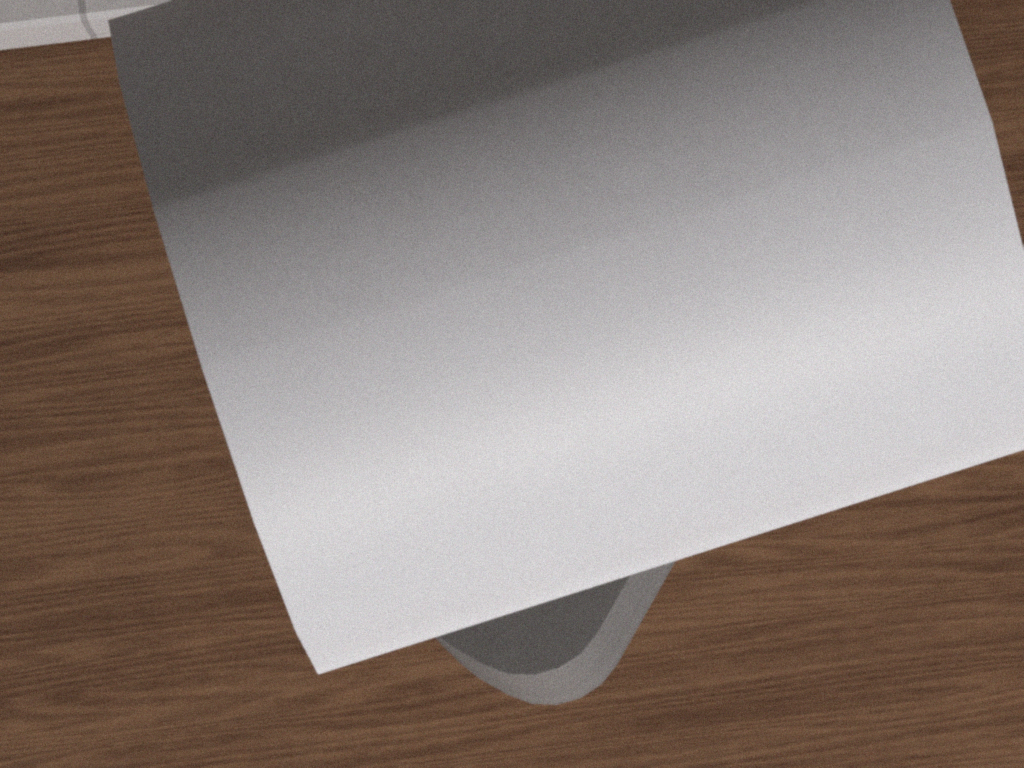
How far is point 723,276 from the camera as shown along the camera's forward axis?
0.426 metres

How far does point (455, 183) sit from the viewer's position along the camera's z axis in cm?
42.4

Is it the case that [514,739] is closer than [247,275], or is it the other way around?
[247,275]

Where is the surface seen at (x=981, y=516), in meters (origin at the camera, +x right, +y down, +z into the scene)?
(0.284, 0.080, 1.872)

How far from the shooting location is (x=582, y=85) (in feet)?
1.397

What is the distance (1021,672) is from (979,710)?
0.034m

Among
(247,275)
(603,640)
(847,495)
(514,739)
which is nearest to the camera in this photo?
(247,275)

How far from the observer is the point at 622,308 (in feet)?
1.397

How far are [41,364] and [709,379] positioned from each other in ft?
4.893

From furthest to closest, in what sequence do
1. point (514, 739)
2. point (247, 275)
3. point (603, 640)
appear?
point (514, 739) > point (603, 640) > point (247, 275)

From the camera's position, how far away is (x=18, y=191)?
6.240 feet

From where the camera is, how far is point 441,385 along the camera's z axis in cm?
42.6

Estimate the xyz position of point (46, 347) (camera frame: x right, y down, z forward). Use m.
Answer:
(-0.284, -0.022, 1.889)

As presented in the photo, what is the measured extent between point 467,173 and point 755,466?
0.200 ft

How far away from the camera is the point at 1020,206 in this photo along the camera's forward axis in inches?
74.65

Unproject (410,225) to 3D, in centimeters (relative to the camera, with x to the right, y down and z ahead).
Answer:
(-1.4, -2.2, 42.3)

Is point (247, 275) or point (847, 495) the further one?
point (847, 495)

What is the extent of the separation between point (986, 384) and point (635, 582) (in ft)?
0.526

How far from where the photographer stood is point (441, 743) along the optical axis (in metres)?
1.857

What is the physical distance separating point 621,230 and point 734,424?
0.113 ft

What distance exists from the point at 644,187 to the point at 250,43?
6.1 cm

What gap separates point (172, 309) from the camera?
1892mm

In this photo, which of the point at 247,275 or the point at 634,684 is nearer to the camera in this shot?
the point at 247,275
